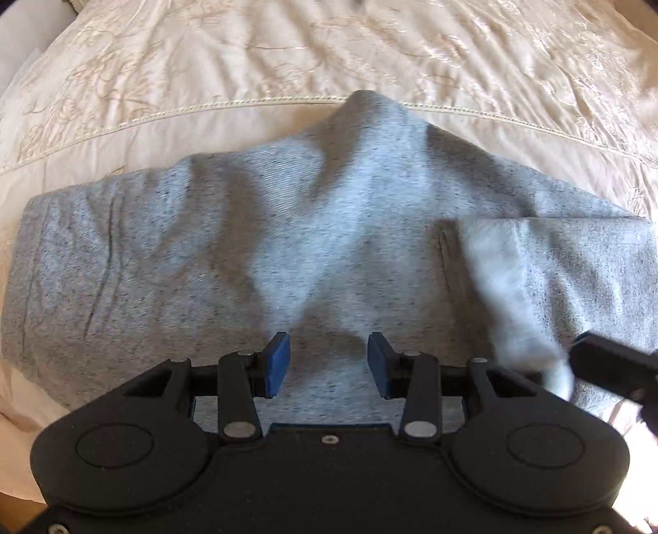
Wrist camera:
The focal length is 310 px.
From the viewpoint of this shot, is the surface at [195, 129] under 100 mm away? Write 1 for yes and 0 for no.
0
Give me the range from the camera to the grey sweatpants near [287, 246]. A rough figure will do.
173 mm
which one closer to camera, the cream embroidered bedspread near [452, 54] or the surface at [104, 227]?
the surface at [104, 227]
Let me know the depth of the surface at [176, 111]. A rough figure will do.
206 mm
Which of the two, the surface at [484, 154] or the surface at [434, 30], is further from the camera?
the surface at [434, 30]
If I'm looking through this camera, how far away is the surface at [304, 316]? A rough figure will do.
166 mm
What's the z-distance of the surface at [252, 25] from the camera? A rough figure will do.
238 mm
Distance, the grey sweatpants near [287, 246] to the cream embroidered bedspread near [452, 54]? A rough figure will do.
262 mm
